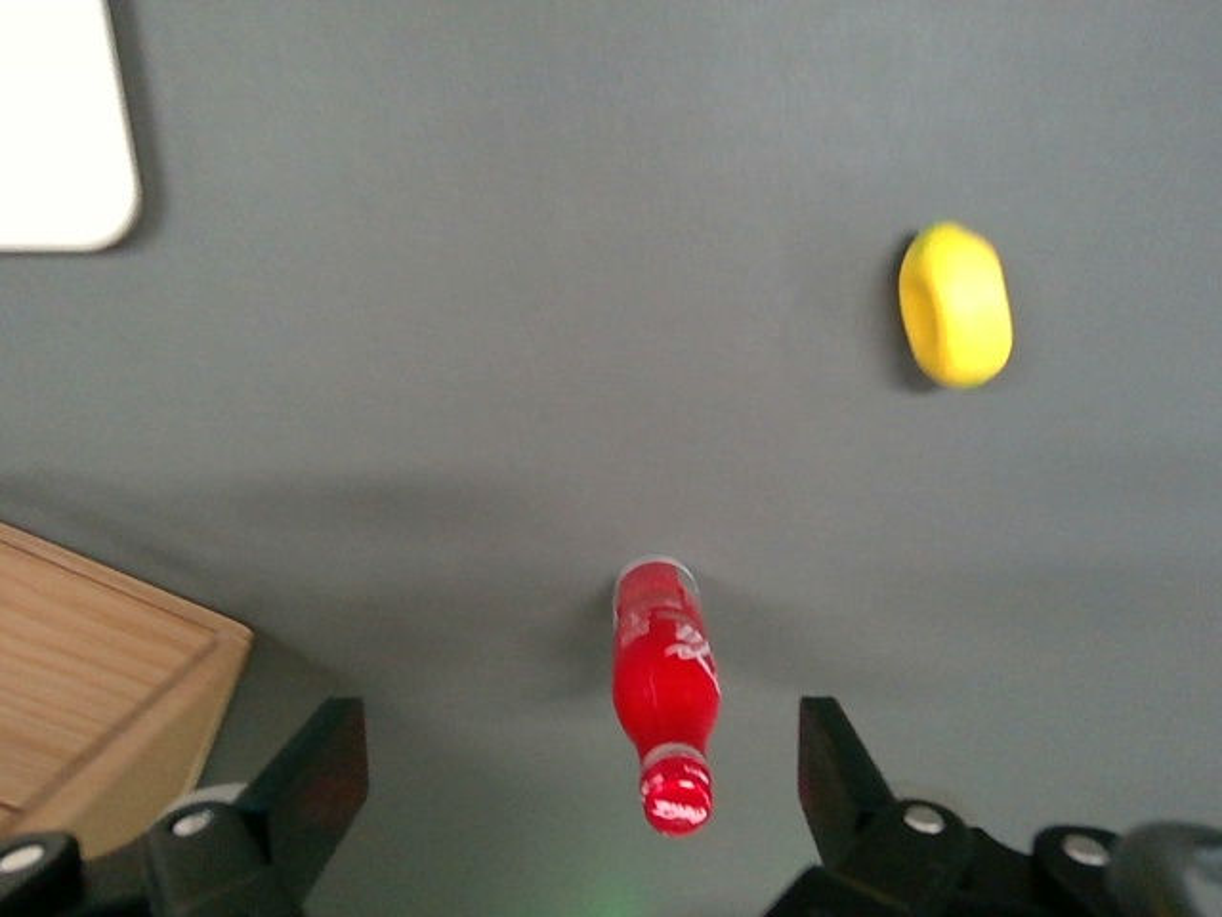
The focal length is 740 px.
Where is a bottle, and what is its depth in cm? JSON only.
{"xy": [663, 673], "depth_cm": 32.3}
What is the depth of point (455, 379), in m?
0.418
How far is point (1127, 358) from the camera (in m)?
0.427
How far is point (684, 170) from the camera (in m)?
0.393
